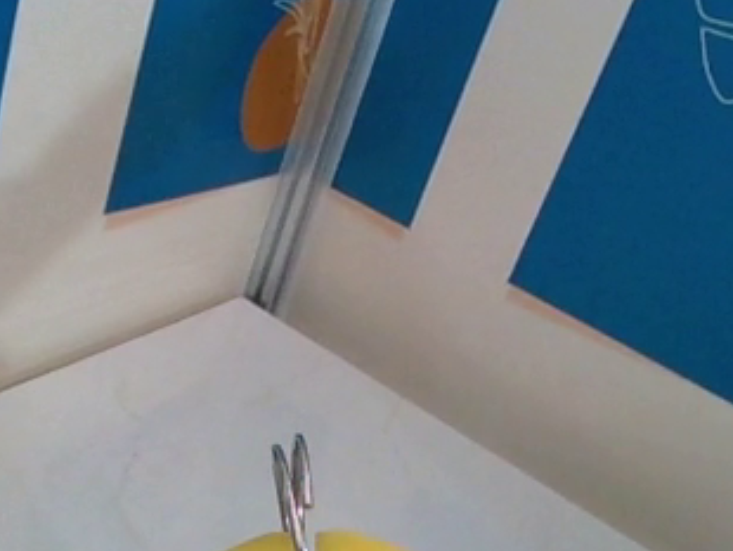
What depth would a depth sensor at the camera report for the spot at [514, 216], in centimeters? Number only.
Answer:
87.4
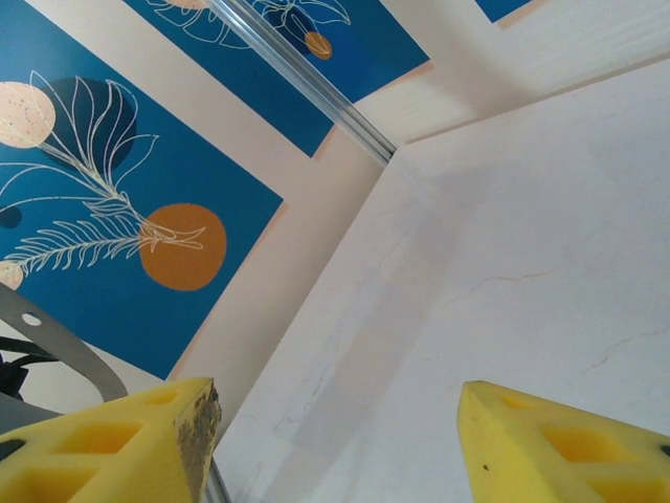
What depth would a depth sensor at the camera report for the spot at [233, 332], in centimeters? Number only.
Answer:
80.2
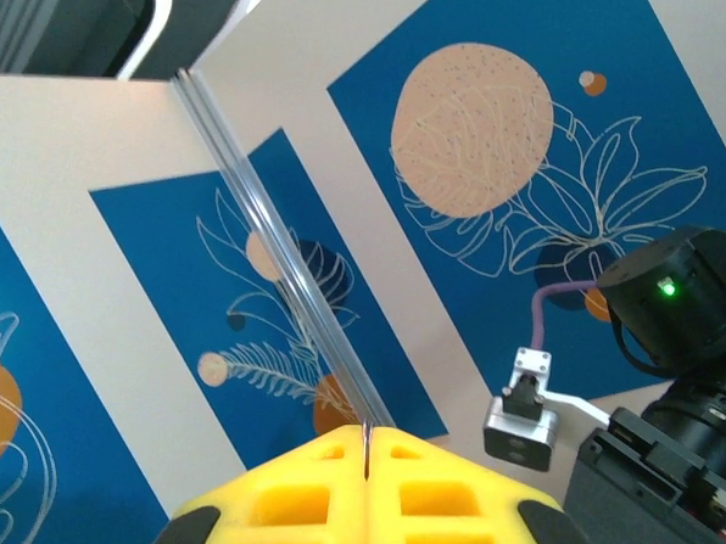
What depth would a depth sensor at the camera report for the spot at [263, 141], in centimeters? Number only.
Answer:
86.5
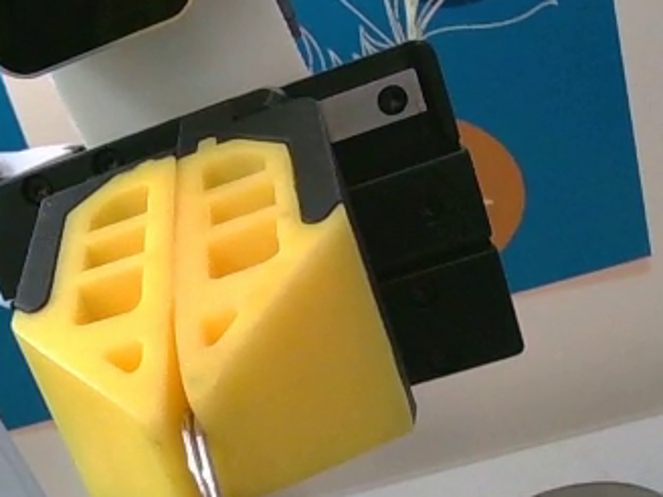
What depth would a depth sensor at the camera report for the spot at [401, 156], in centimeters? Number only.
Answer:
16.6
